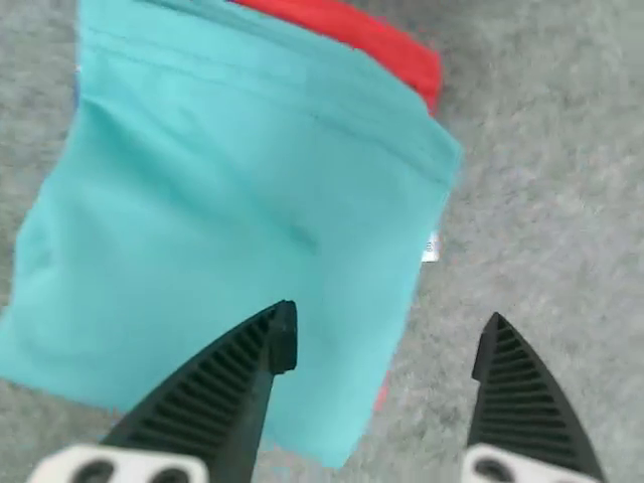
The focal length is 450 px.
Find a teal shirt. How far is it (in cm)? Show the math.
Pixel: (232, 181)
Opposite edges: (50, 174), (418, 270)
Apparent size = sqrt((418 - 50)^2 + (270 - 174)^2) = 380 px
Actual size: about 15.4 cm
Distance from the camera = focal length * actual size / apparent size = 450 * 15.4 / 380 = 18.2 cm
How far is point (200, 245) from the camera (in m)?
0.191
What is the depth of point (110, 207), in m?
0.182
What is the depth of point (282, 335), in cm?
11.7
